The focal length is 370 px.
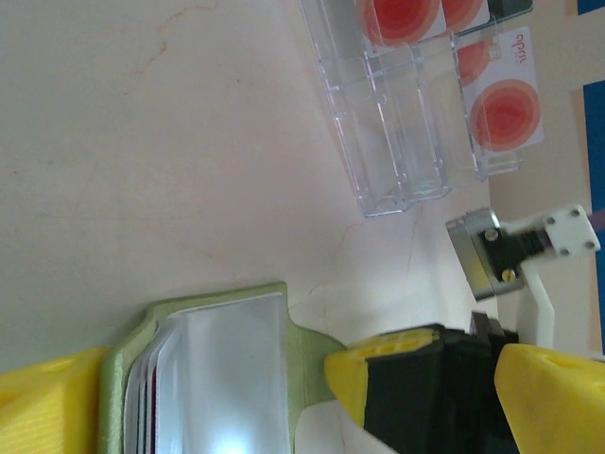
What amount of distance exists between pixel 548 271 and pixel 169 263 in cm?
64.2

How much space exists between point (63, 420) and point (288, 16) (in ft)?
0.78

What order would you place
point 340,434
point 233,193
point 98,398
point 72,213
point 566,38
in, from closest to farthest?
point 98,398 → point 72,213 → point 233,193 → point 340,434 → point 566,38

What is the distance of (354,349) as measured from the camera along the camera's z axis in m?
0.21

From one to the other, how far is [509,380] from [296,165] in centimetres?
16.9

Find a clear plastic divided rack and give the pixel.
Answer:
(392, 132)

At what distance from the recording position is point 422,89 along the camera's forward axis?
268mm

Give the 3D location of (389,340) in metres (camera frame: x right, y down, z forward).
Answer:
(0.049, 0.064, 0.211)

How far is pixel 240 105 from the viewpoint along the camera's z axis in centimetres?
19.9

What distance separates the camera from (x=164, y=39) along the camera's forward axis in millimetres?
167

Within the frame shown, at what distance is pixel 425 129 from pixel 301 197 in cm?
11.8

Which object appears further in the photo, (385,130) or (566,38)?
(566,38)

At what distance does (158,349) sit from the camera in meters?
0.14

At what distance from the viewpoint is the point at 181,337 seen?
0.16 m

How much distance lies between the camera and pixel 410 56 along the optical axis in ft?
0.85

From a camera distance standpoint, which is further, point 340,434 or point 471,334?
point 340,434

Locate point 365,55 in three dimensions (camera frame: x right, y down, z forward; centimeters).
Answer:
(4.3, -11.9, 25.8)

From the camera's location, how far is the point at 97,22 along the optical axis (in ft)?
0.47
